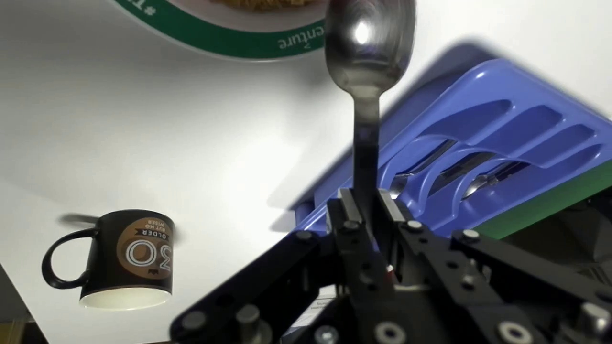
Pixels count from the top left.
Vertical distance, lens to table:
0.20 metres
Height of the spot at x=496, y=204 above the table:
0.03 metres
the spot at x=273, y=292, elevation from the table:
0.17 metres
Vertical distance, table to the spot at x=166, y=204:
0.00 metres
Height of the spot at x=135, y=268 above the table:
0.07 metres
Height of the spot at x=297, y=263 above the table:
0.16 metres
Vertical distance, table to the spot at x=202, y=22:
0.05 metres
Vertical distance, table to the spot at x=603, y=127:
0.04 metres
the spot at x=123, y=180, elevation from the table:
0.00 metres
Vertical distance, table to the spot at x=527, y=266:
0.18 metres
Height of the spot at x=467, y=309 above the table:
0.19 metres
